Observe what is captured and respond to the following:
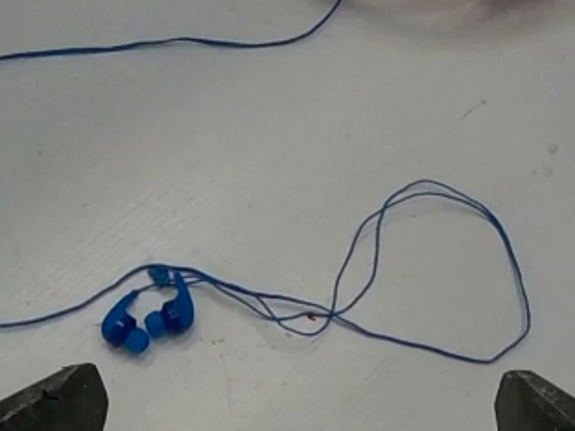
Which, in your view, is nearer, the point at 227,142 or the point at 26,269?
the point at 26,269

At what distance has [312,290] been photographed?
0.357 m

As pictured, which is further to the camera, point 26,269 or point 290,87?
point 290,87

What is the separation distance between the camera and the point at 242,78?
1.359 ft

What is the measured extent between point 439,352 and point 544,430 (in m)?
0.237

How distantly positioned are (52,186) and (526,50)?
0.284 meters

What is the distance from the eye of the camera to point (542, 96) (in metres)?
0.427

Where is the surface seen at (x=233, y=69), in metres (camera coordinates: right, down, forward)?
(-0.030, -0.080, 0.417)

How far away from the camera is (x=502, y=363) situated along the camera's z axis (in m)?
0.346

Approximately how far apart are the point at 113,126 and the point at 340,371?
175 mm

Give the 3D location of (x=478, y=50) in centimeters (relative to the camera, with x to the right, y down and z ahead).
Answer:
(11.4, -9.7, 43.9)

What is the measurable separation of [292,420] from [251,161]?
0.140 metres

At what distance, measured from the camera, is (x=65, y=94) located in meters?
0.399

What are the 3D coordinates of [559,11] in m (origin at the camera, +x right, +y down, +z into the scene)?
(0.170, -0.126, 0.460)

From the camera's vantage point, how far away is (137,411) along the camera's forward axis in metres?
0.322

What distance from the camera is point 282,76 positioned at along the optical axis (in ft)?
1.370

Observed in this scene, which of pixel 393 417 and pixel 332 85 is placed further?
pixel 332 85

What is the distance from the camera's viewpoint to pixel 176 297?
0.337 meters

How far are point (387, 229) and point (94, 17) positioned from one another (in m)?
0.204

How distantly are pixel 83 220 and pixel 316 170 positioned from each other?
0.398 ft

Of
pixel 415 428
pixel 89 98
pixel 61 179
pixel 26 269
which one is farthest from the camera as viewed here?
pixel 89 98

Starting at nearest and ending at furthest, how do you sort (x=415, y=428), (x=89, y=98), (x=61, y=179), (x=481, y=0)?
(x=415, y=428) < (x=61, y=179) < (x=89, y=98) < (x=481, y=0)

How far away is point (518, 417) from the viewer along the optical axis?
12.8 cm
